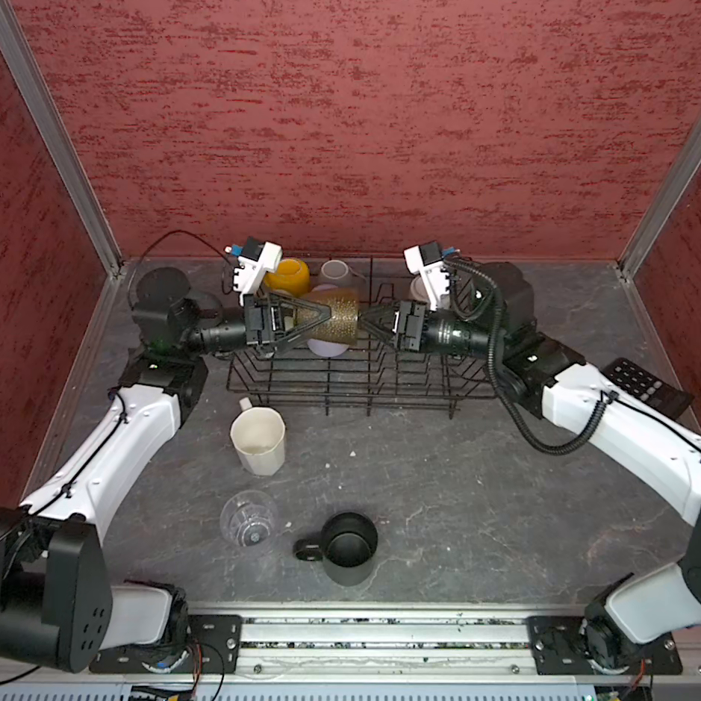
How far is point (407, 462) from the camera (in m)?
0.935
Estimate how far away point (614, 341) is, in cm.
110.3
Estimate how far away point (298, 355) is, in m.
1.056
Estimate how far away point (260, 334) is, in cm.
63.2
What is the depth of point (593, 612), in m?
0.681
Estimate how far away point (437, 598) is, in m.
0.798
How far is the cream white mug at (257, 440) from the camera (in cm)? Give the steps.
Actual size ~ 10.7 cm
Edges: (257, 406), (257, 475)
Apparent size = 475 - 406 = 69 px
Focal length ~ 540 px
Depth = focal length * actual size / apparent size = 540 * 10.7 / 69 = 83.7 cm
